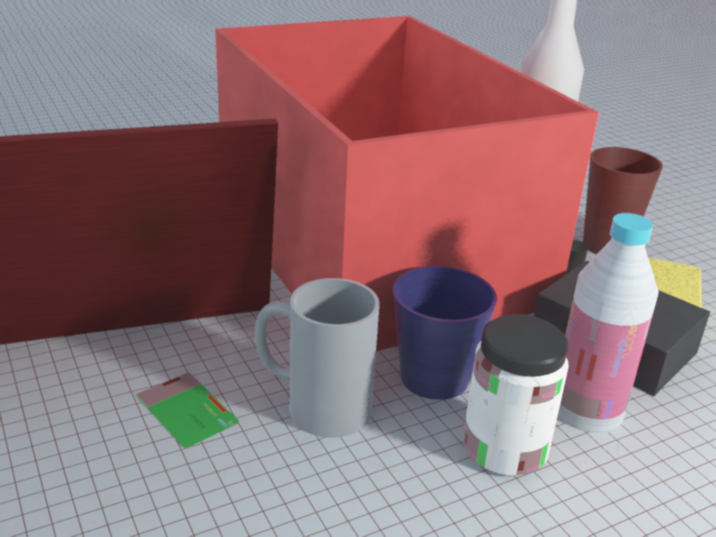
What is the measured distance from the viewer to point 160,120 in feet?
4.28

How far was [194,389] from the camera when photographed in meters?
0.73

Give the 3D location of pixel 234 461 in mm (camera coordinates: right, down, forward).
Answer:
(-99, 156, 662)

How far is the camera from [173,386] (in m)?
0.74

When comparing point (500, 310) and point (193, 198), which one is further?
point (500, 310)

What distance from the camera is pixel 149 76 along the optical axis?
4.893 ft

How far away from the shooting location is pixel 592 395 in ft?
2.27

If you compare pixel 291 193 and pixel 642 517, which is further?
pixel 291 193

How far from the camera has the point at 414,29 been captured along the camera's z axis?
3.430 feet

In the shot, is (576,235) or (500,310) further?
(576,235)

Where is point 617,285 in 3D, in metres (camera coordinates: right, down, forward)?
(0.205, 0.013, 0.645)

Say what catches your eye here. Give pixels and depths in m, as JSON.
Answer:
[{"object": "bottle", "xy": [609, 328], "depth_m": 0.658}, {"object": "cup", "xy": [617, 190], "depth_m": 0.932}]

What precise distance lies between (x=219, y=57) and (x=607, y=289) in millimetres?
552

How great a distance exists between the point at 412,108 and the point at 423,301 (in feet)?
1.33

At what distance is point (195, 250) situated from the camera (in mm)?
771

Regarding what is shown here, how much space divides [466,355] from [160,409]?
0.27m

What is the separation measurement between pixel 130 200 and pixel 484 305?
327 millimetres

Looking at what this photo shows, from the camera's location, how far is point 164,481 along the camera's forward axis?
639mm
